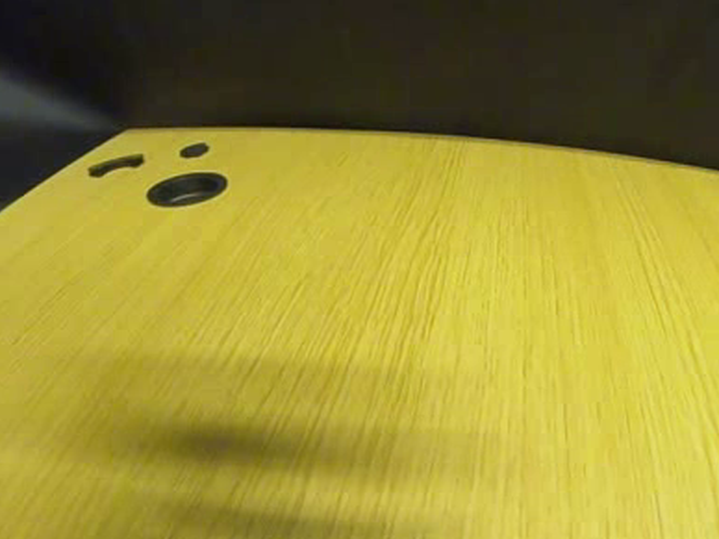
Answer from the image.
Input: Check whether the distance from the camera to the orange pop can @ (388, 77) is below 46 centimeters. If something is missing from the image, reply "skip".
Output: skip
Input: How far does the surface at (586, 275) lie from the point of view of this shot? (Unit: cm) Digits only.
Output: 27.9
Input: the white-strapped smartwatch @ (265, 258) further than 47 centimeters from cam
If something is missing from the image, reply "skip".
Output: skip
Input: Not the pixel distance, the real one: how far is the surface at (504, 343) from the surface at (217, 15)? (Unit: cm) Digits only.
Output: 31.5
